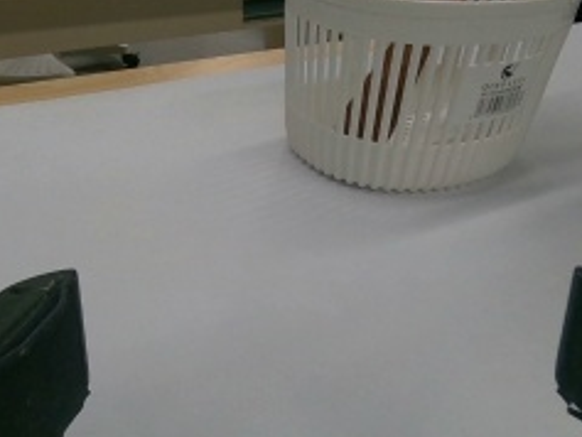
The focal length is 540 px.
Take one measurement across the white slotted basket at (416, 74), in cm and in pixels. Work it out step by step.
Actual span ≈ 13.5 cm
Edge pixels: (286, 78), (546, 78)
Span in the image = 546 - 286 = 260 px
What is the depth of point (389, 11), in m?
0.23
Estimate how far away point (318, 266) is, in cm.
24.6
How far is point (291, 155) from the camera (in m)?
0.33
